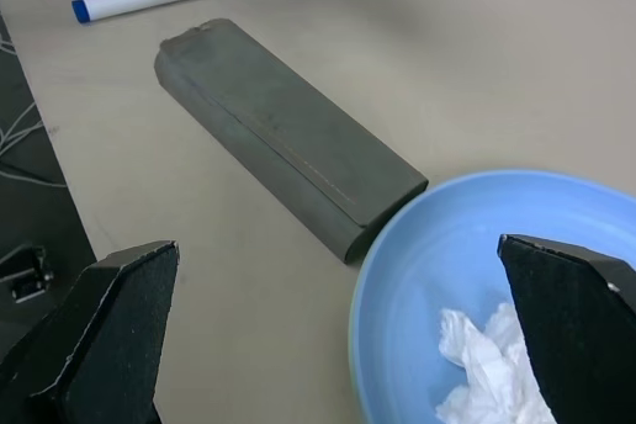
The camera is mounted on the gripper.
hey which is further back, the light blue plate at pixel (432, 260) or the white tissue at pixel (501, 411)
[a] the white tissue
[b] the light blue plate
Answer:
b
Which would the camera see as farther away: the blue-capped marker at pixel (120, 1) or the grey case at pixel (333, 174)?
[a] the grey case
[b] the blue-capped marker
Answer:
b
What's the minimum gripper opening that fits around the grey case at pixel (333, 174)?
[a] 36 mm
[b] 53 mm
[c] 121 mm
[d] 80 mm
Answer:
b
